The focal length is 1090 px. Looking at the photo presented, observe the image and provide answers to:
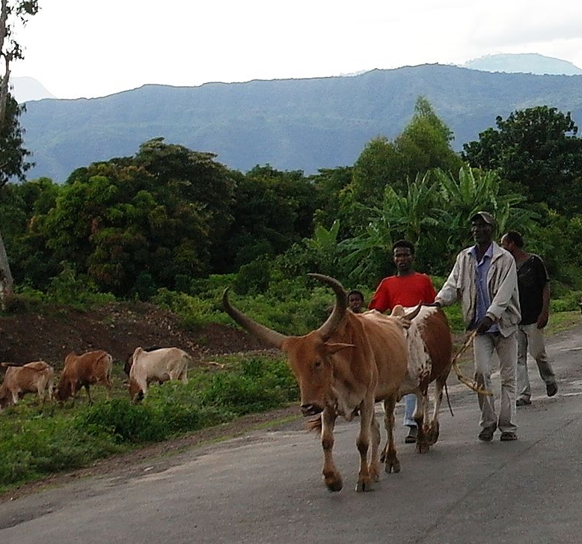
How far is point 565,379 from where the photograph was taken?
16088mm

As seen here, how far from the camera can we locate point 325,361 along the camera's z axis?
311 inches

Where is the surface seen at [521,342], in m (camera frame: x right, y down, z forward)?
(2.75, 0.84, 13.03)

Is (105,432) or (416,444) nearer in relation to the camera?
(416,444)

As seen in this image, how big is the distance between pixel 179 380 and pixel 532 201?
43.1 meters

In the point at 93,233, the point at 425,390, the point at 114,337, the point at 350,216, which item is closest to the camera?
the point at 425,390

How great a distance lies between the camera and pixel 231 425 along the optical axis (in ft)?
49.8

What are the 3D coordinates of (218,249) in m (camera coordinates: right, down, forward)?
(-3.51, -1.09, 53.29)

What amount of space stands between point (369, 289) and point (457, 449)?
27361mm

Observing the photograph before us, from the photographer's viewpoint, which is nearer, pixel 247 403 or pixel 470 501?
pixel 470 501

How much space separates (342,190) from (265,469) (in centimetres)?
4717

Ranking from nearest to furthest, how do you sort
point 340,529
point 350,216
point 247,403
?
1. point 340,529
2. point 247,403
3. point 350,216

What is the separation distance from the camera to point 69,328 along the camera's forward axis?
2987 cm

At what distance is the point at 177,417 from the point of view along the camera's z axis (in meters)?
15.1

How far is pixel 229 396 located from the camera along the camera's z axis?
1671cm

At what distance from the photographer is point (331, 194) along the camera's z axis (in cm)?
6002

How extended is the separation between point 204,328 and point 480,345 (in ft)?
73.5

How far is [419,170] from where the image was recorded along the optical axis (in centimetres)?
5224

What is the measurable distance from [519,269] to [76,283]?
2382 centimetres

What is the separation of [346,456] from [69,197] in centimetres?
3313

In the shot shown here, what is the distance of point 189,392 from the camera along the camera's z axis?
1713cm

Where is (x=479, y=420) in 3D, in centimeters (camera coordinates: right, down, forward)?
(206, 161, 1186)

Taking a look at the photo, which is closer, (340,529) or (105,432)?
(340,529)
